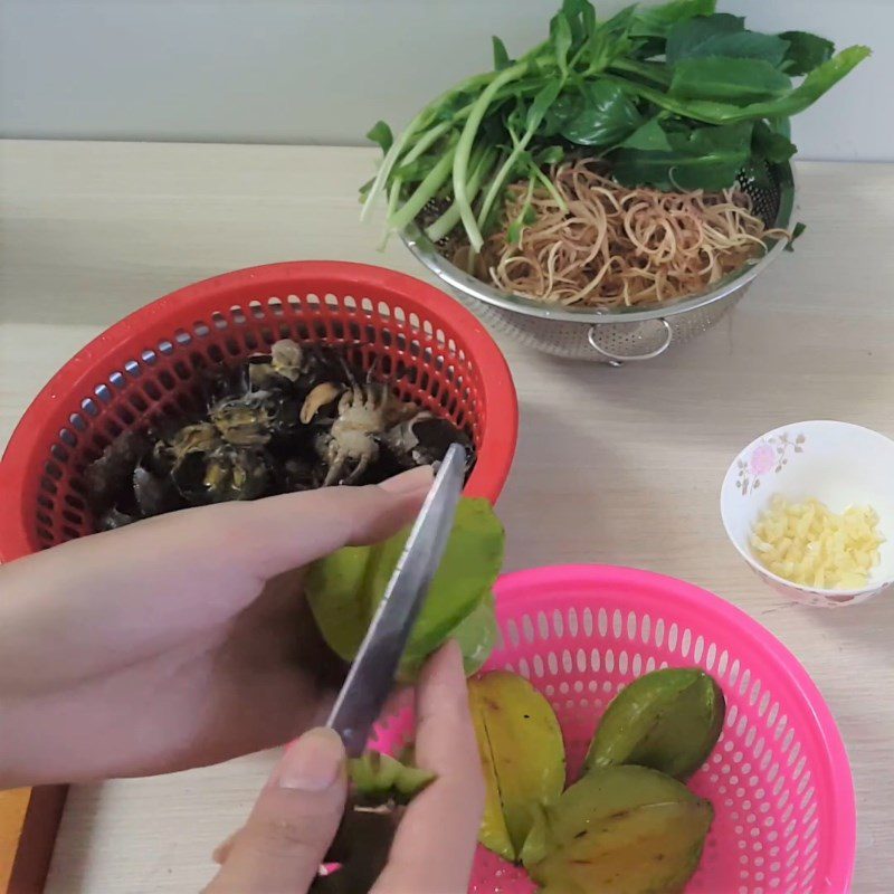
The minced garlic at 818,543 is how far from the metal colander at 618,325?
1. 0.147 metres
2. 0.095 metres
Answer:
1
Depth to the minced garlic at 818,543, please.
1. 0.205 metres
2. 0.299 metres
3. 0.633 metres
4. 0.435 metres
Answer:
3
Estimate how far from the lens the metal colander at 618,325 is.
1. 1.353 metres
2. 0.663 metres
3. 2.763 metres
Answer:
2
How much is the distance from the spot at pixel 62,747 to the spot at pixel 69,513?
1. 0.139 metres
2. 0.571 metres
3. 0.282 metres
4. 1.158 metres
Answer:
1
How far off is the spot at pixel 69,513 from whoever took this picture?
1. 0.358 metres
2. 0.646 metres
3. 0.198 metres
Answer:
2
Looking at this photo, what's the depth of the spot at pixel 62,747?
1. 2.591 metres
2. 0.547 metres
3. 0.251 metres
4. 1.191 metres
Answer:
2
How far is the spot at pixel 167,542 from where the picture was taken?
1. 0.165 metres
2. 0.359 metres
3. 0.530 metres
4. 0.244 metres
Answer:
3
Depth of the spot at pixel 110,698 from the viewer?
1. 0.269 metres
2. 0.556 metres
Answer:
2
